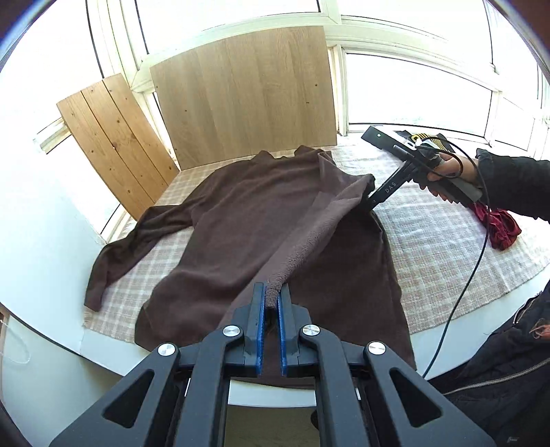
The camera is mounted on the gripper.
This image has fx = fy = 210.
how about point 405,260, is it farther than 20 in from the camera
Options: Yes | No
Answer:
No
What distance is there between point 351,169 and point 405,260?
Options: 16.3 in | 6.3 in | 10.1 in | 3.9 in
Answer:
10.1 in
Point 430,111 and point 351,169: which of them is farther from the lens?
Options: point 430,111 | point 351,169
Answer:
point 430,111
